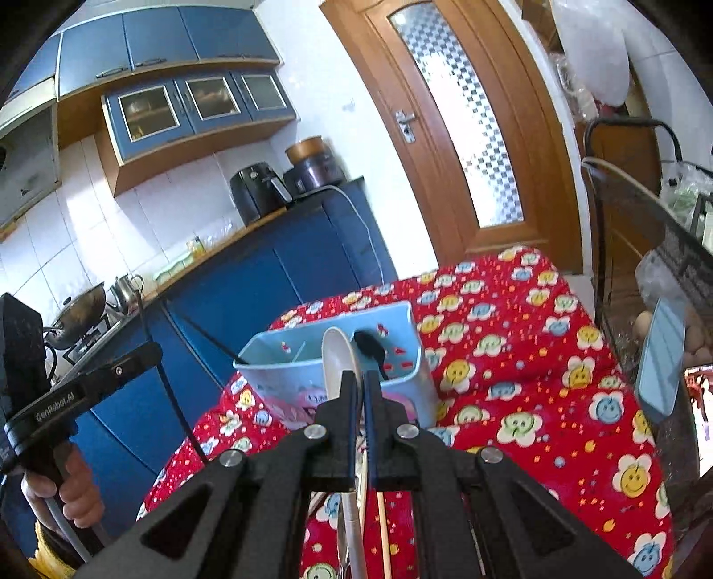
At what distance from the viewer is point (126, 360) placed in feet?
0.447

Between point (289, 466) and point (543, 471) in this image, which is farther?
point (543, 471)

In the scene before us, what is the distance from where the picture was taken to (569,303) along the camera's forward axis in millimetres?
275

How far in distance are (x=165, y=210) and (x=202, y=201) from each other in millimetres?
222

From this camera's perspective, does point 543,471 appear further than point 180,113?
No

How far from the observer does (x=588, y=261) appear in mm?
1037

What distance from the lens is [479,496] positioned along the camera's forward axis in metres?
0.056

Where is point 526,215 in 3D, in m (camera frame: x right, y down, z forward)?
(0.849, -0.473, 1.131)

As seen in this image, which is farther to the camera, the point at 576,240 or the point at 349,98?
the point at 349,98

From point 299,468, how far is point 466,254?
5.035 feet

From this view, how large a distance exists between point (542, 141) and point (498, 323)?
3.904 ft

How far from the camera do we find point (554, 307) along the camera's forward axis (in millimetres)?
283

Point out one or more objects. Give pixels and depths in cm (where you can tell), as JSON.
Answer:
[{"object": "light blue utensil holder", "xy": [285, 379], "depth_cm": 24.0}, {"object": "phone", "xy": [662, 356]}, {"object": "white spoon", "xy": [339, 361], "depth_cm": 14.7}, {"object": "black spoon", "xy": [370, 348], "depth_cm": 25.9}, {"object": "wooden chopstick", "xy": [383, 535], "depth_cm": 15.6}]

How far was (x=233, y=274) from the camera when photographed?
84.5 centimetres

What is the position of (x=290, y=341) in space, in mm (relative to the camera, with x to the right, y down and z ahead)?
(-77, 37, 305)

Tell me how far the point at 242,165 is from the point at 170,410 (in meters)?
1.394

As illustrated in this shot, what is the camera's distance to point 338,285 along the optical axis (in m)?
1.287

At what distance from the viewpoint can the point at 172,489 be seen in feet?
0.844
